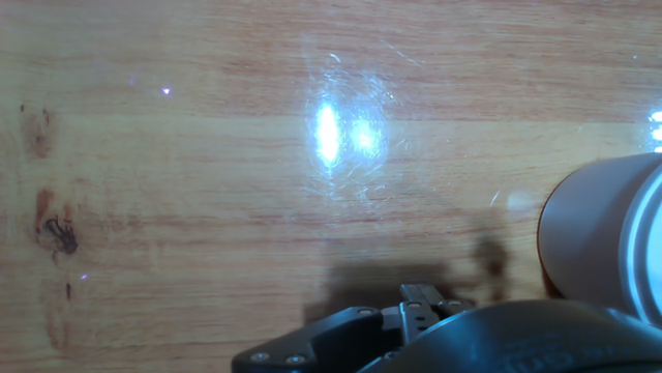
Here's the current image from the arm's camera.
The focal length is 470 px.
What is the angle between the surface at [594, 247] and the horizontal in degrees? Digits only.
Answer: 87
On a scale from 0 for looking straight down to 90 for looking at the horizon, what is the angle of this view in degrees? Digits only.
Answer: 2
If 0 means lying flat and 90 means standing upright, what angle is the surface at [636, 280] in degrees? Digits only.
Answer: 32
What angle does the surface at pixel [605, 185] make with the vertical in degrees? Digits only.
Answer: 2
